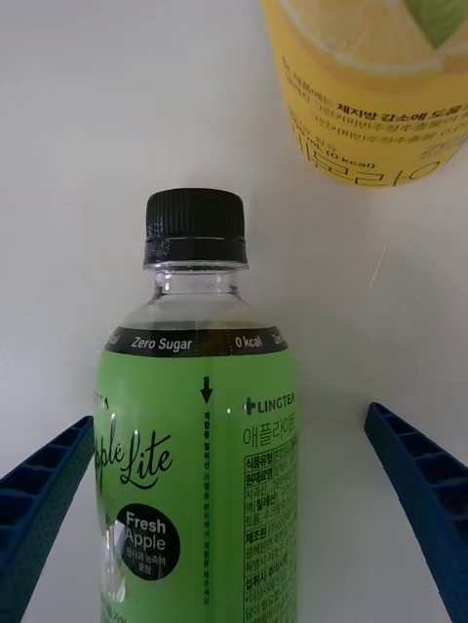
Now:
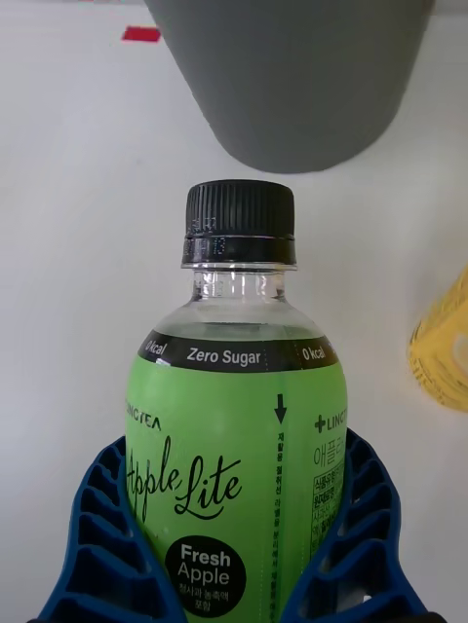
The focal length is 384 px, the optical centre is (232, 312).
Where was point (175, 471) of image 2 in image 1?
moved
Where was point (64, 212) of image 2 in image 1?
out of view
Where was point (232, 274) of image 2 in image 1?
moved
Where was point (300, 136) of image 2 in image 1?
out of view
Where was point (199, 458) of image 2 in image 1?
moved
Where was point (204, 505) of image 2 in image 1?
moved
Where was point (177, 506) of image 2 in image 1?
moved
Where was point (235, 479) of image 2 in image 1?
moved
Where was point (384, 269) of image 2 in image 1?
[230, 7]
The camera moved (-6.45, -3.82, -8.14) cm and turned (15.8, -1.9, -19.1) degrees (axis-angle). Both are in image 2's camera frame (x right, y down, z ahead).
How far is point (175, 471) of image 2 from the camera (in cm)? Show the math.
In image 1: it moved, so can't triangulate
Depth ≈ 9.6 cm
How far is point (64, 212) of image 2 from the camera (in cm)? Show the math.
In image 1: out of view, so can't triangulate
Depth ≈ 33.0 cm
